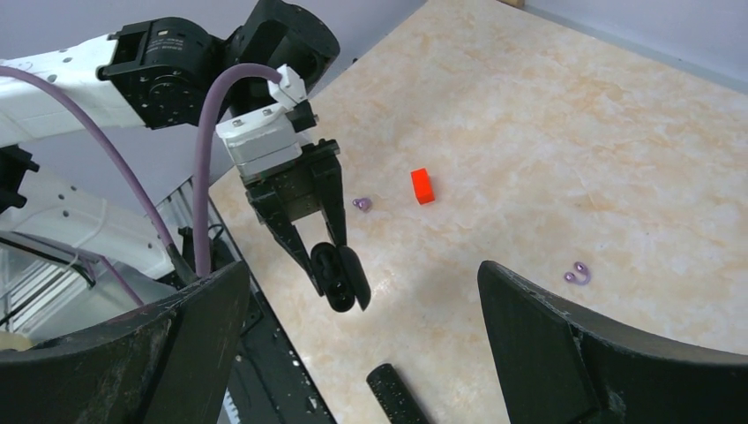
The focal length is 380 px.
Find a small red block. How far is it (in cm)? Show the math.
Location: (422, 185)
Endpoints: (417, 169), (426, 202)
Size in pixels = sqrt((426 - 417)^2 + (202 - 169)^2) = 34 px
Real size: about 5.6 cm
Distance = focal length * real size / size in pixels = 380 * 5.6 / 34 = 62.6 cm
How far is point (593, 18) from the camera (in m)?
0.66
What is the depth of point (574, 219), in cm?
51.5
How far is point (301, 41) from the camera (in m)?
0.29
